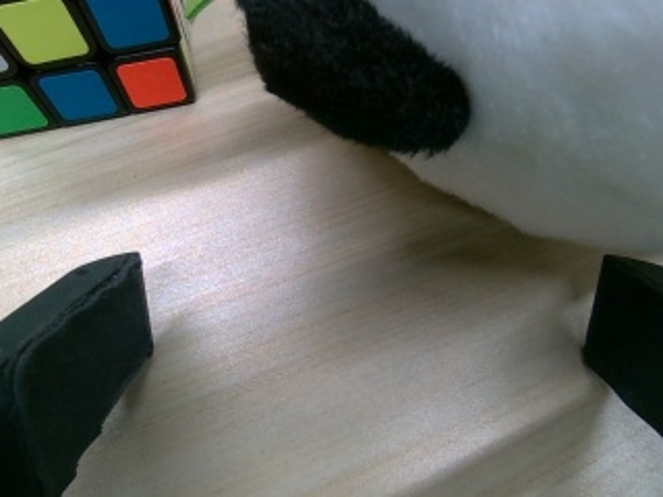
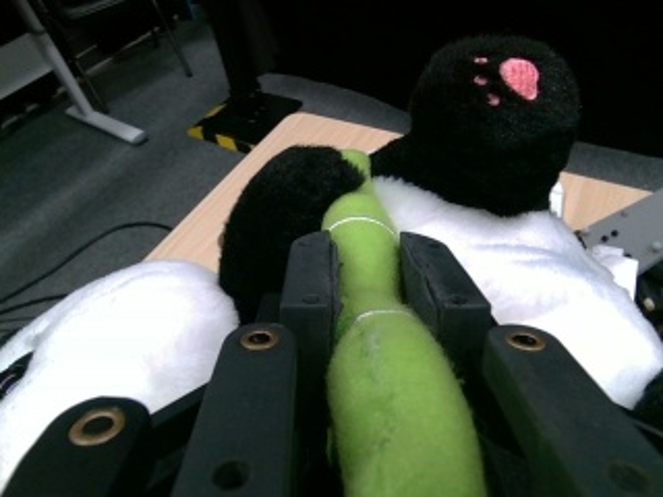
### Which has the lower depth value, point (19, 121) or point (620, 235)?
point (620, 235)

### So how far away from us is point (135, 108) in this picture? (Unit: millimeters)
2015

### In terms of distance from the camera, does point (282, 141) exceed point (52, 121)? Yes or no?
no

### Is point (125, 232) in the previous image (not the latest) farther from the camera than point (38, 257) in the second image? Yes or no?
no

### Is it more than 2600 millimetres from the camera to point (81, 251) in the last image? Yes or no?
no

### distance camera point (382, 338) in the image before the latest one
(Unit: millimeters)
98

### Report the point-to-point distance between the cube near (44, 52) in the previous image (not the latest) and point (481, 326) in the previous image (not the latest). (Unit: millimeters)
117

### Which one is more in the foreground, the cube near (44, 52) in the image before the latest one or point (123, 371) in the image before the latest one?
point (123, 371) in the image before the latest one

